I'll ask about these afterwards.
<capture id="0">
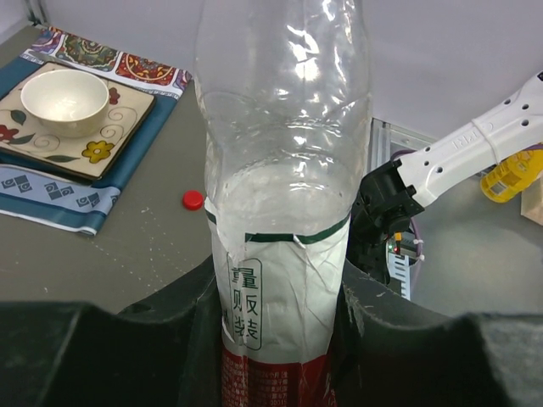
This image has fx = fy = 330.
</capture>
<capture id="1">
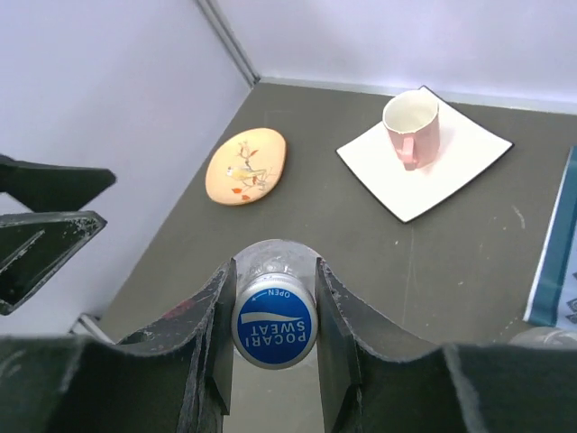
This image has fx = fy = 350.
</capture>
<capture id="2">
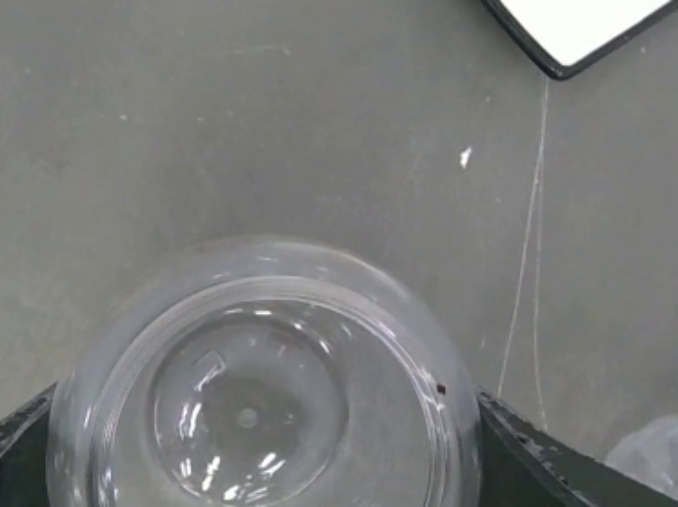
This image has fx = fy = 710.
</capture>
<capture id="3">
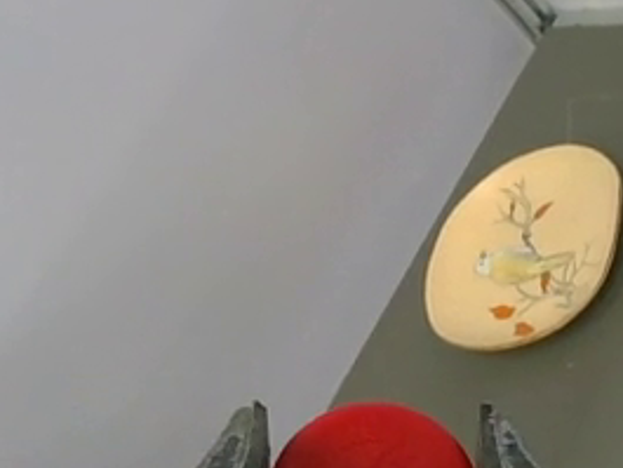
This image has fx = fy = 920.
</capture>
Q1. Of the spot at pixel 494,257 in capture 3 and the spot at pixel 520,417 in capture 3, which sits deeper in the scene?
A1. That's the spot at pixel 494,257 in capture 3.

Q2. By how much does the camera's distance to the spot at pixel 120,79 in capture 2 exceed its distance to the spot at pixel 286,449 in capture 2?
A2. Around 93 millimetres deeper.

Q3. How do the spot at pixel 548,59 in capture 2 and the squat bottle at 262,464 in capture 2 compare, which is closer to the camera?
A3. It looks like the squat bottle at 262,464 in capture 2 is nearer.

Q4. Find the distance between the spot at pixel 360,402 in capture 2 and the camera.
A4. Depth: 123 millimetres.

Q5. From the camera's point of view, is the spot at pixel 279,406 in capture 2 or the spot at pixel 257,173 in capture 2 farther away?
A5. The spot at pixel 257,173 in capture 2 is further.

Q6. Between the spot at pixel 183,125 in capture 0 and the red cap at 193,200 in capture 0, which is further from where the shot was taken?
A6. The spot at pixel 183,125 in capture 0 is further.

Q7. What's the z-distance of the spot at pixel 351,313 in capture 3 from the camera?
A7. That's 931 millimetres.

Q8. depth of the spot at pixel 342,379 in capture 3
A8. Maybe 934 millimetres.

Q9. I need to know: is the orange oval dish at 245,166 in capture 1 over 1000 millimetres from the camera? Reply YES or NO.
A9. NO

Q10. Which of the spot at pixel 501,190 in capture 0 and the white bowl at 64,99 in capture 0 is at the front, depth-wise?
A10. That's the white bowl at 64,99 in capture 0.

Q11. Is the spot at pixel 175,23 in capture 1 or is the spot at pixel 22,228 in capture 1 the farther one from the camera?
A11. The spot at pixel 175,23 in capture 1 is farther.

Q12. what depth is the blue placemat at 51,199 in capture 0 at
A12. Somewhere near 477 millimetres.

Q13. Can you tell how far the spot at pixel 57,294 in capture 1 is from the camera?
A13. About 724 millimetres.

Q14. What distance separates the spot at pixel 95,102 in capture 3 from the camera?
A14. That's 781 millimetres.

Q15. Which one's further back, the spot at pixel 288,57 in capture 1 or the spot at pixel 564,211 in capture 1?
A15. The spot at pixel 288,57 in capture 1.

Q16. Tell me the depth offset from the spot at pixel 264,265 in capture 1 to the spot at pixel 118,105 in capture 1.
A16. Just about 579 millimetres.

